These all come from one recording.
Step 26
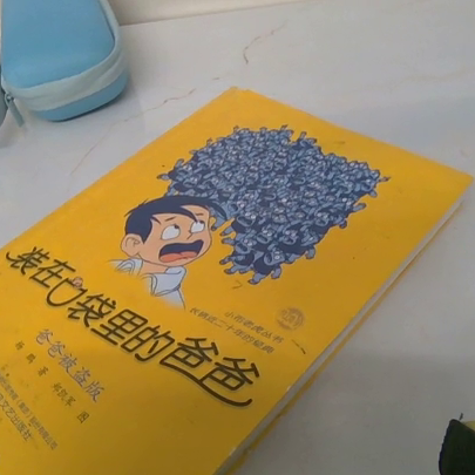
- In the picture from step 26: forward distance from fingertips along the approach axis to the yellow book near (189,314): 8.0cm
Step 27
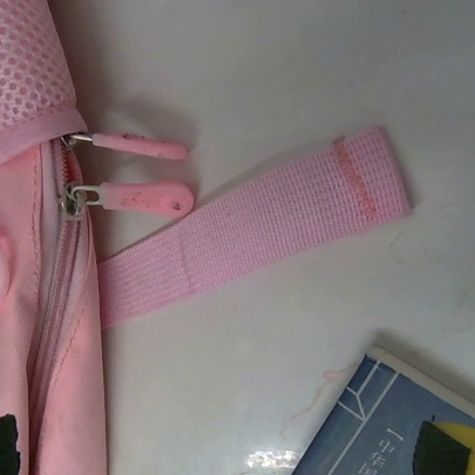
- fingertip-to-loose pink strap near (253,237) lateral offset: 1.2cm right
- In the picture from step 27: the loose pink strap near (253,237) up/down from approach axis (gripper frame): 1.7cm up
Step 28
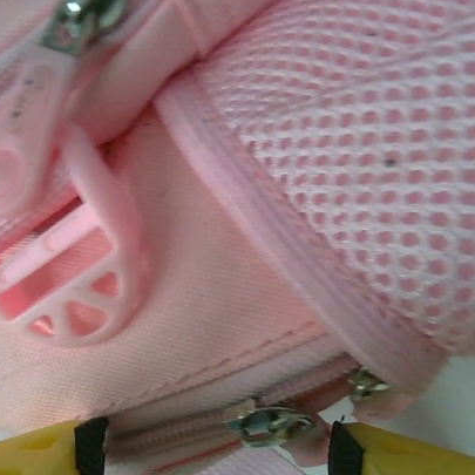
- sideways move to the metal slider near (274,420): 1.1cm right
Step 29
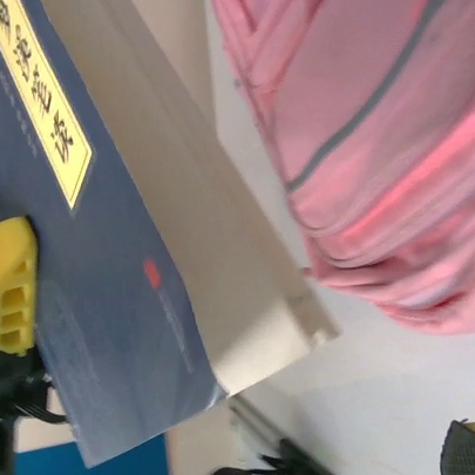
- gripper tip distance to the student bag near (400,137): 21.2cm
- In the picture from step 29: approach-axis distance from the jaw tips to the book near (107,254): 6.0cm
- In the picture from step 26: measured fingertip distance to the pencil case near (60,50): 26.0cm
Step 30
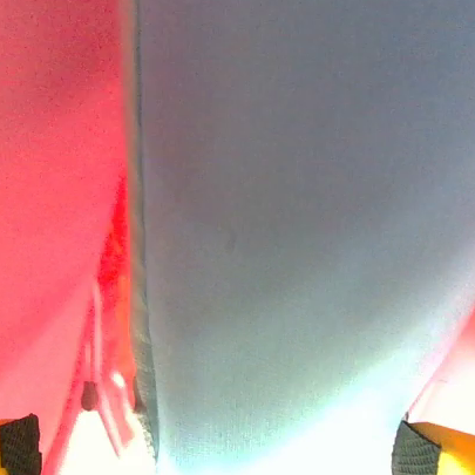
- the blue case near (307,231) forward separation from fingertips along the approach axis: 1.4cm
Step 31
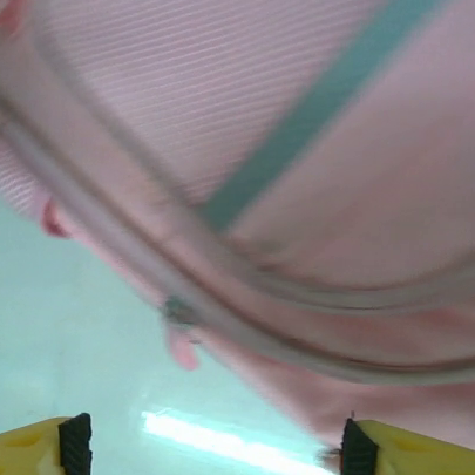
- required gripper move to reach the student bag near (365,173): 4.0cm right, 4.2cm up and 5.4cm forward
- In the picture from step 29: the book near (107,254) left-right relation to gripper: left
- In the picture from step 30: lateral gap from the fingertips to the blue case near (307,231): 1.7cm right
